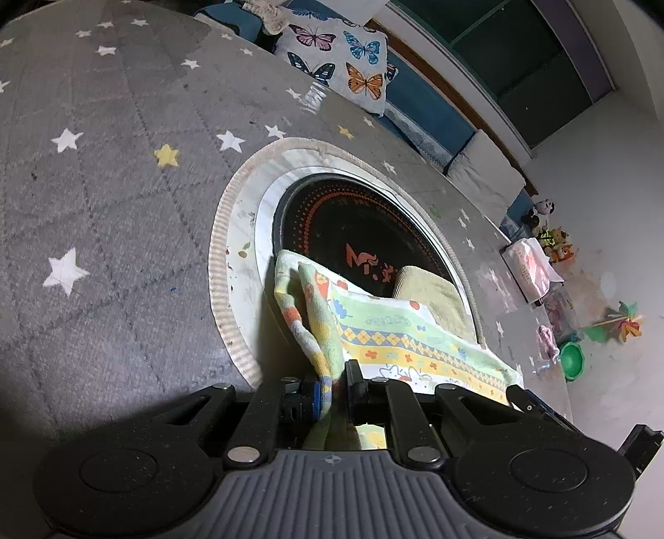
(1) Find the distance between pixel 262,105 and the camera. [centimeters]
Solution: 27.3
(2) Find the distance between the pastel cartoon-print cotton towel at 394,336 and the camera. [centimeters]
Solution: 19.8
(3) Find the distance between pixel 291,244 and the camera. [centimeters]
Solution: 21.3
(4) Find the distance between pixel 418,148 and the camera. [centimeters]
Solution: 173.7
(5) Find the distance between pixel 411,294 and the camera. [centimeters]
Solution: 26.0
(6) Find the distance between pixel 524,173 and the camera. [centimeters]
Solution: 240.3
